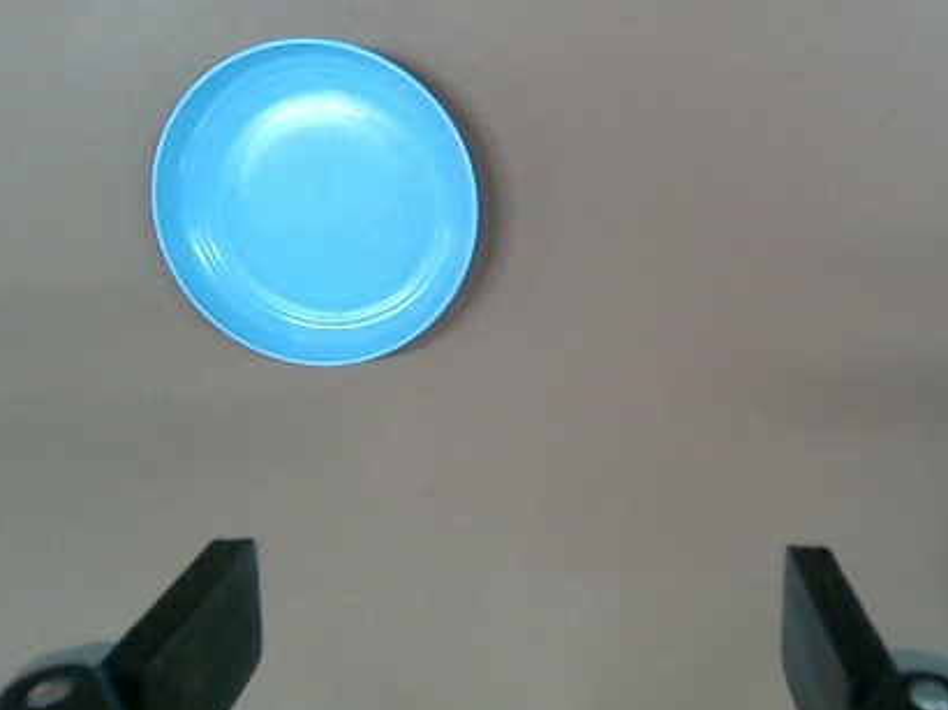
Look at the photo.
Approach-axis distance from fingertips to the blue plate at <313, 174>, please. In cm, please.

40.0 centimetres

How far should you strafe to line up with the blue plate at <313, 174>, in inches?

left by 6.1 inches

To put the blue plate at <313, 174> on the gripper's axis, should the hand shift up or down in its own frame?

up

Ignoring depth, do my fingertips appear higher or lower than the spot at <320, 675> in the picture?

higher

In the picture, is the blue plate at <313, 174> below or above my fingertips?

above

